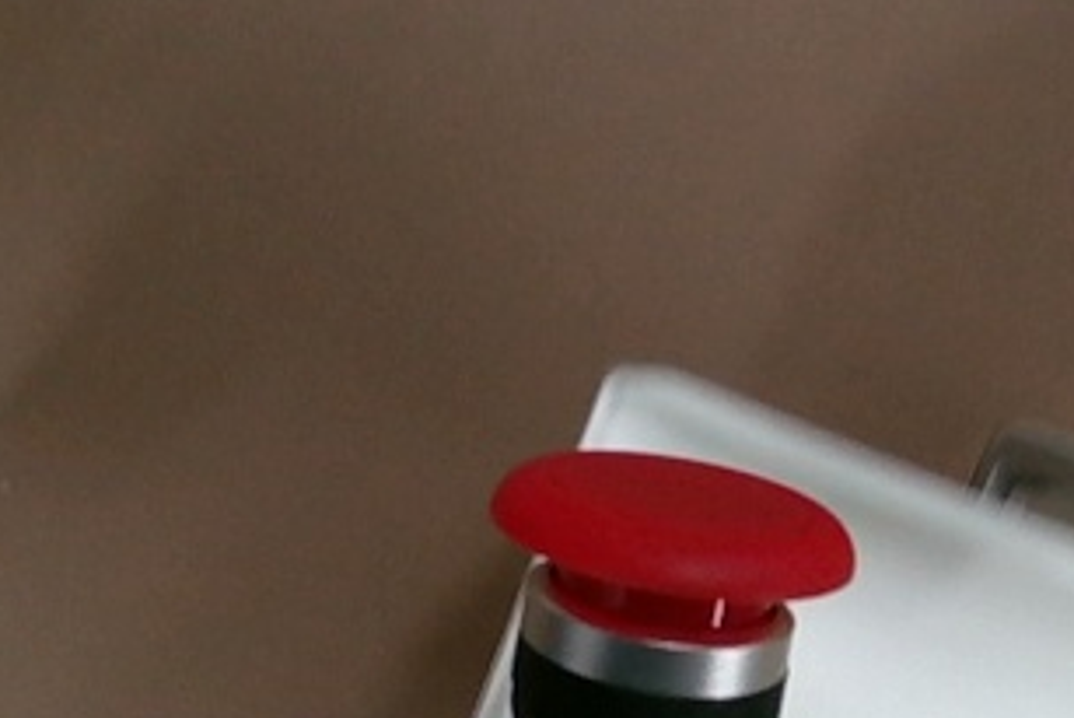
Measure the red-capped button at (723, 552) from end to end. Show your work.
Physical size ≈ 3.8 cm
Edge pixels: (499, 523), (853, 570)
Apparent size = √((853 − 499)² + (570 − 523)²) = 357 px
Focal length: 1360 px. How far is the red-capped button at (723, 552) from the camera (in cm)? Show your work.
Distance from the camera = focal length × physical size / apparent size = 1360 × 3.8 / 357 = 14.5 cm
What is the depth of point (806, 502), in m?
0.15
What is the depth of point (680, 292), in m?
0.41
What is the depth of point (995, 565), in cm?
28.4
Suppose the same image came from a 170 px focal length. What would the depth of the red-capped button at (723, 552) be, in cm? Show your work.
Distance from the camera = focal length × physical size / apparent size = 170 × 3.8 / 357 = 1.8 cm
